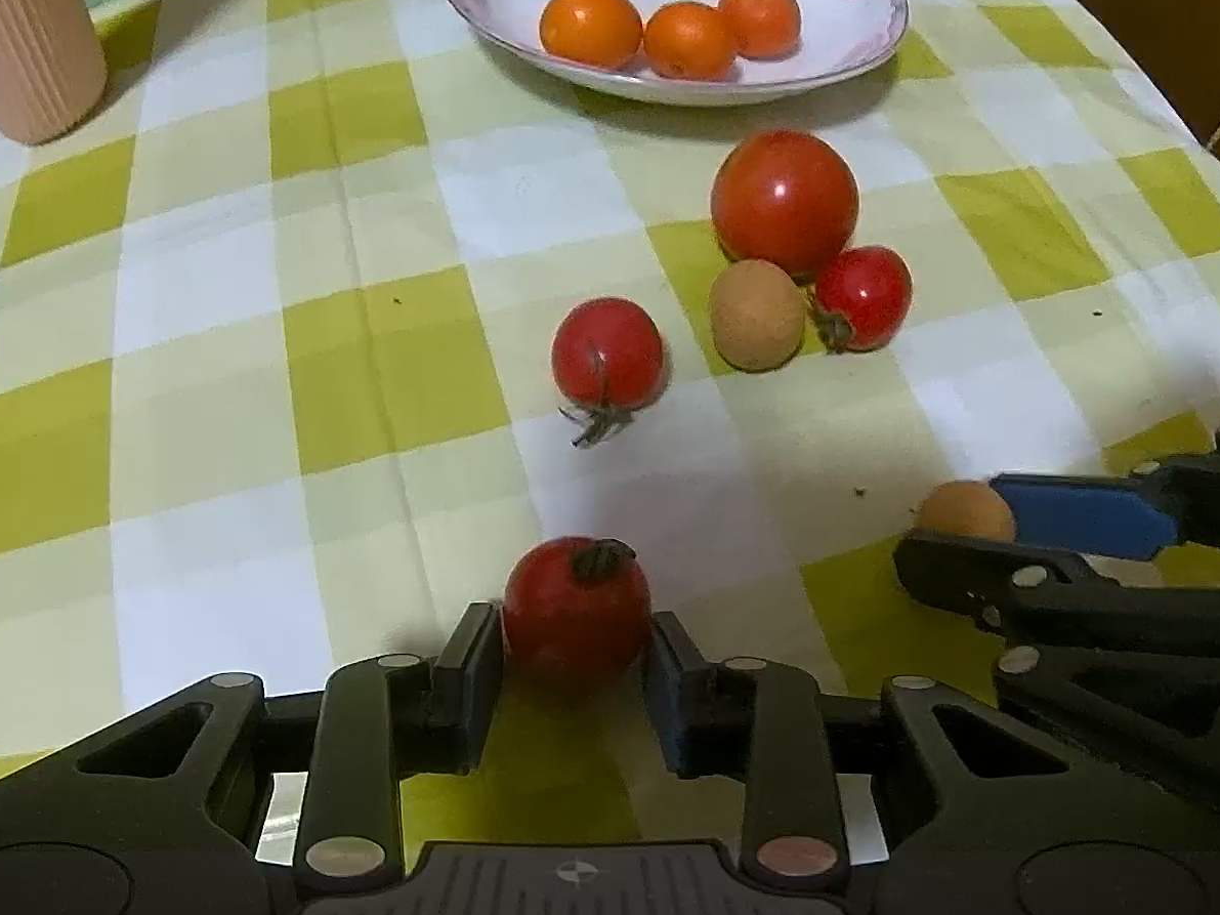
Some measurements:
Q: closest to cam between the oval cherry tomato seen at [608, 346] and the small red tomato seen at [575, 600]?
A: The small red tomato is closest.
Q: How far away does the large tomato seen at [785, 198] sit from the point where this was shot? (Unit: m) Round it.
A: Close to 0.20 m.
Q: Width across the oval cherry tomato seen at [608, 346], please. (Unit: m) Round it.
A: Best guess: 0.03 m.
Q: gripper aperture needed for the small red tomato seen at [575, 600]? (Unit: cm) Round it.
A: Something like 3 cm.
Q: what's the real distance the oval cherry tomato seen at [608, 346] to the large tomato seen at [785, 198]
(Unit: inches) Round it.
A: approx 3 in
